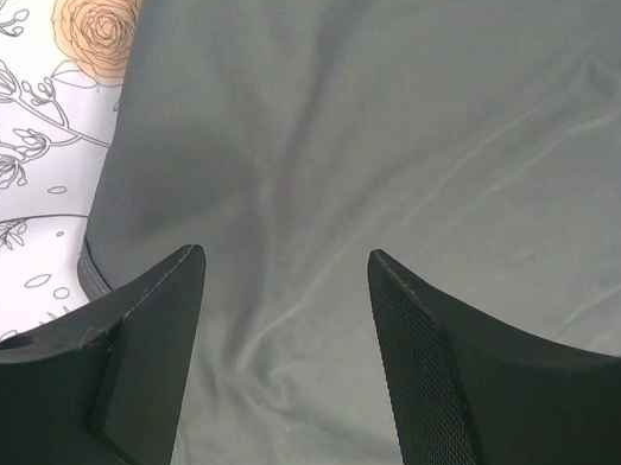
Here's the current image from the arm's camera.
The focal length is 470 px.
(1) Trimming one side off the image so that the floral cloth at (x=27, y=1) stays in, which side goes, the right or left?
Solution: right
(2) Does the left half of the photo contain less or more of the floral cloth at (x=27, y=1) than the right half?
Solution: more
